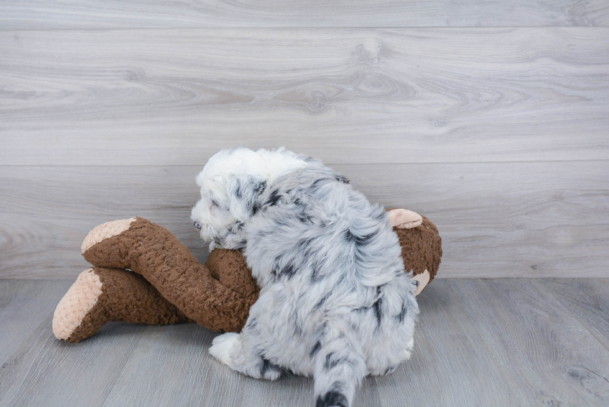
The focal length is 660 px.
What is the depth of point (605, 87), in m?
0.858
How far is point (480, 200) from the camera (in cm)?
89.0
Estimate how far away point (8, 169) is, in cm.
88.4
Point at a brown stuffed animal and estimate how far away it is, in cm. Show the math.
Position in the image: (189, 280)
Edges: (62, 299), (441, 249)
Size in the image = √((441 - 62)² + (299 - 249)²) = 382 px
Physical size ≈ 44.0 cm
Depth = focal length · physical size / size in the image = 660 · 44.0 / 382 = 76.0 cm
